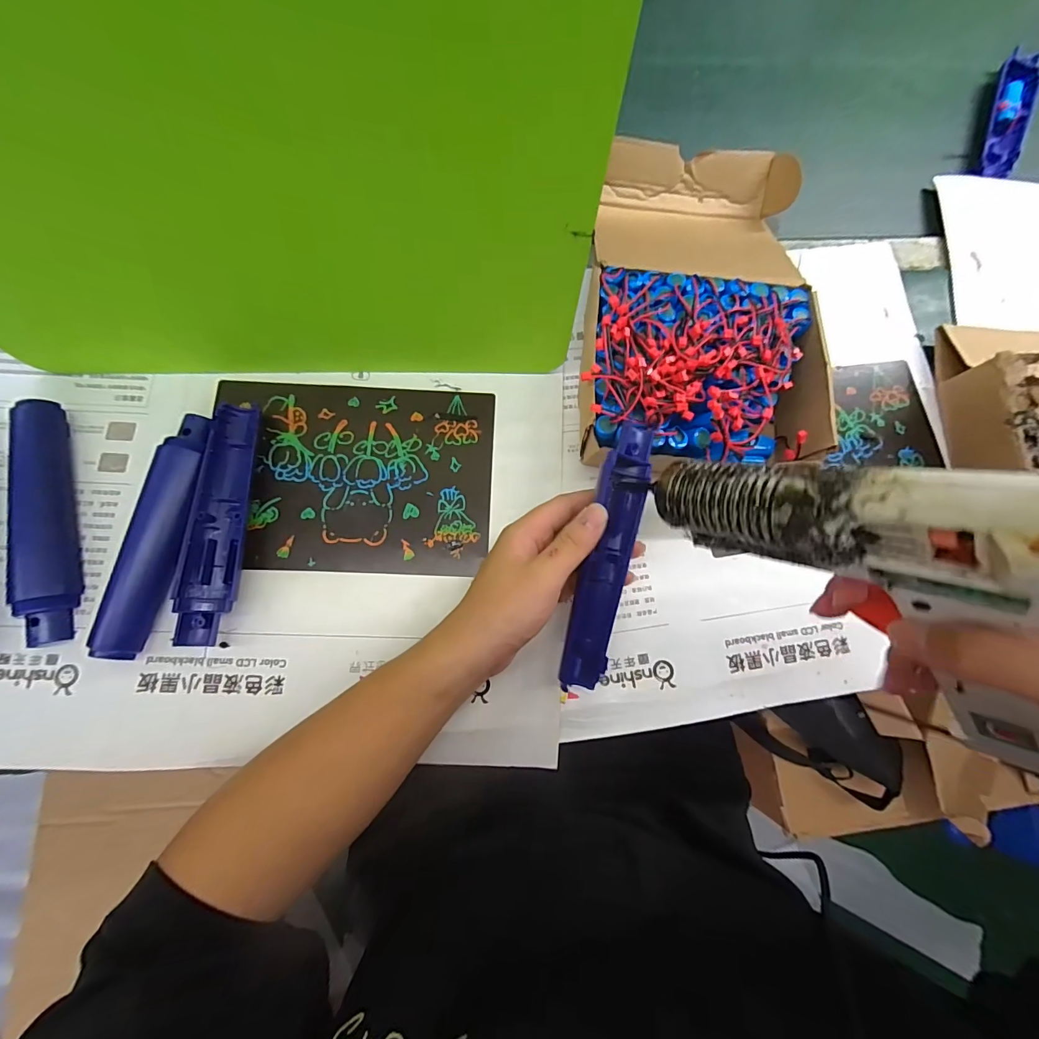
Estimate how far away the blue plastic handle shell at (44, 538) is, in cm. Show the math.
Edge pixels: (42, 399), (41, 647)
True size ≈ 16.5 cm
Apparent size = √((42 − 41)² + (647 − 399)²) = 248 px
Focal length ≈ 440 px
Depth = focal length × true size / apparent size = 440 × 16.5 / 248 = 29.3 cm
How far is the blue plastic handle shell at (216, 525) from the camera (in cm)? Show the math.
Edge pixels: (242, 405), (195, 647)
True size ≈ 17.0 cm
Apparent size = √((242 − 195)² + (647 − 405)²) = 247 px
Depth = focal length × true size / apparent size = 440 × 17.0 / 247 = 30.3 cm
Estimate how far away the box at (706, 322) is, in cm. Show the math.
Edge pixels: (659, 142), (659, 468)
True size ≈ 25.8 cm
Apparent size = 468 − 142 = 326 px
Depth = focal length × true size / apparent size = 440 × 25.8 / 326 = 34.8 cm
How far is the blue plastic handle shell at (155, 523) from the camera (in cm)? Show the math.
Edge pixels: (200, 416), (111, 660)
True size ≈ 17.6 cm
Apparent size = √((200 − 111)² + (660 − 416)²) = 260 px
Depth = focal length × true size / apparent size = 440 × 17.6 / 260 = 29.8 cm
